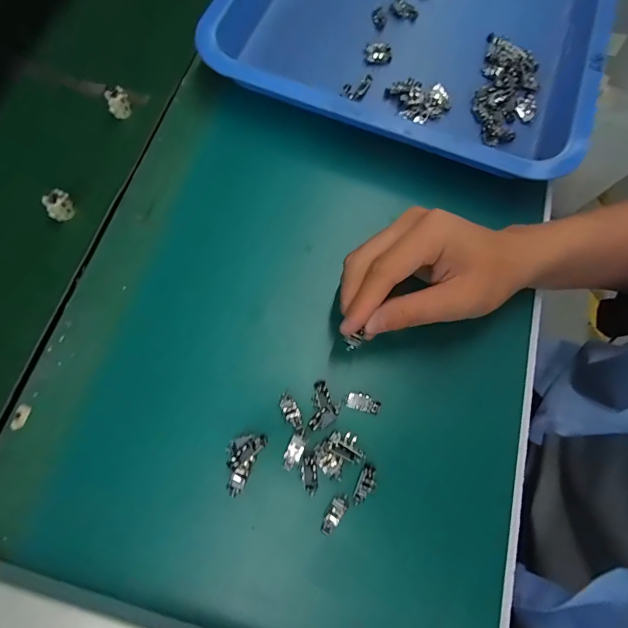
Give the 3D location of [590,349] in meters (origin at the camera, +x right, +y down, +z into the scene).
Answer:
(0.267, 0.034, 0.389)

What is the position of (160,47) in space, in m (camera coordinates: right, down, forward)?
(-0.261, -0.452, 0.685)

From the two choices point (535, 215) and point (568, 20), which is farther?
point (568, 20)

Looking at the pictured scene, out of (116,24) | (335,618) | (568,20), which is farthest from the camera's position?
(116,24)

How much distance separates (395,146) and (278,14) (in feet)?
0.711

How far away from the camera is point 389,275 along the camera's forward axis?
0.252 metres

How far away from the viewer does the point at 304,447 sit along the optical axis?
27.4 cm

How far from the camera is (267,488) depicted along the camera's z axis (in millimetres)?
299

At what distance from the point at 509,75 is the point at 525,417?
0.314m

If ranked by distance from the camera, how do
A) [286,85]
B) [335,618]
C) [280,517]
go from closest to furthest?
[335,618] < [280,517] < [286,85]

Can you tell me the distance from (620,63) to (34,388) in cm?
151.7

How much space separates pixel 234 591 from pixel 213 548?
0.092 feet

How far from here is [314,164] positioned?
37.5cm

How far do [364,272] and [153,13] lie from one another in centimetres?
67.1

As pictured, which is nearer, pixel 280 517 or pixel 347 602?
pixel 347 602

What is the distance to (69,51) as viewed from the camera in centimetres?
66.6

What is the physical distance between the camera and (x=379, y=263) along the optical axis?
0.255 metres

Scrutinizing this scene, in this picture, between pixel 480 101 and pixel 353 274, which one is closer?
pixel 353 274

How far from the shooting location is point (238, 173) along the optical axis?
377 mm

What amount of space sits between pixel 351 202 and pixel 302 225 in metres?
0.051

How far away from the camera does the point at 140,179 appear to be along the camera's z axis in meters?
0.363

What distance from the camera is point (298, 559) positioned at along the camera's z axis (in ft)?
0.890

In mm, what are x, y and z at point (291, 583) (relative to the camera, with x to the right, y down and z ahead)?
(-14, 174, 260)
